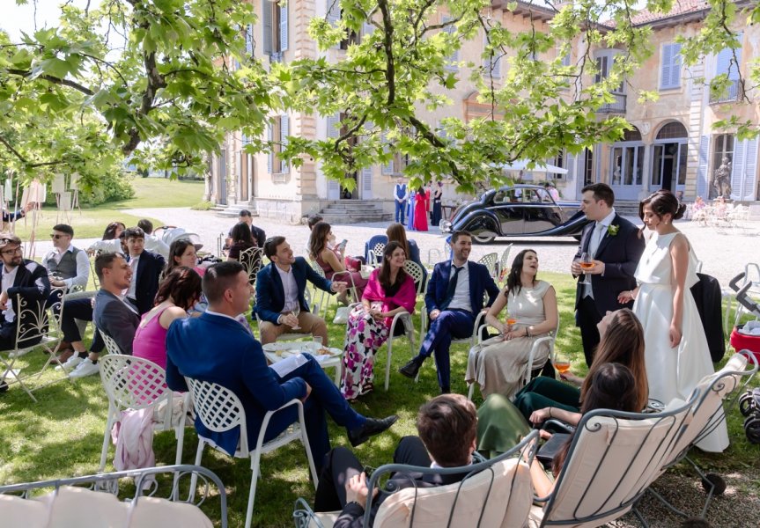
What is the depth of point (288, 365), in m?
3.299
